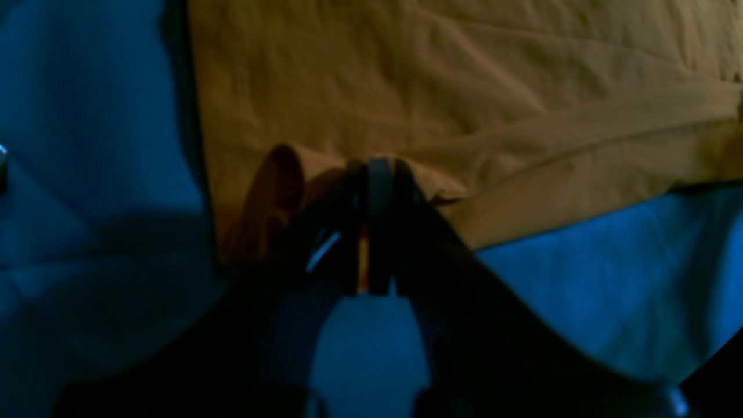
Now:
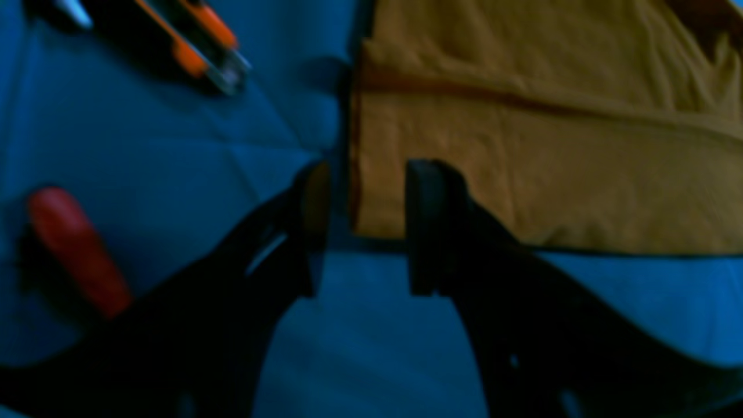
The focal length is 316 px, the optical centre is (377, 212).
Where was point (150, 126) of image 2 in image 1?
out of view
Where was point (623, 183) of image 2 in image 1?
[544, 200]
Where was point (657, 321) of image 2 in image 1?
[594, 331]
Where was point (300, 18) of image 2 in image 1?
[88, 63]
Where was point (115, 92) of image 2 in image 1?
out of view
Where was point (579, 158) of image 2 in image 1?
[493, 184]
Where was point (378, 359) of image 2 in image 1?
out of view
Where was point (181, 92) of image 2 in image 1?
out of view
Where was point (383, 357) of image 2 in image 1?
out of view
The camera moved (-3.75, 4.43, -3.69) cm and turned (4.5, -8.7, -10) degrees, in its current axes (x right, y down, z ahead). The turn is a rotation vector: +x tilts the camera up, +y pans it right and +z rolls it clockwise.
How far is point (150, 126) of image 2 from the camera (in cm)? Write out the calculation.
Same point in image 1: out of view, so can't triangulate
Depth: about 15.4 cm
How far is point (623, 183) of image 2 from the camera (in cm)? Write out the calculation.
Same point in image 1: (544, 200)
Lens distortion: small
With the camera's turn undone = (544, 200) rotated by (-4.5, 8.7, 10) degrees = (609, 262)
Disparity in y = 262 - 183 = 79 px
Pixels from centre = 262 - 212 = 50 px
Depth = (focal length * move down - pixels from centre * move ahead) / disparity = (316 * 4.43 - 50 * (-3.69)) / 79 = (1399.88 - (-184.5)) / 79 = 1584.38 / 79 = 20.1 cm
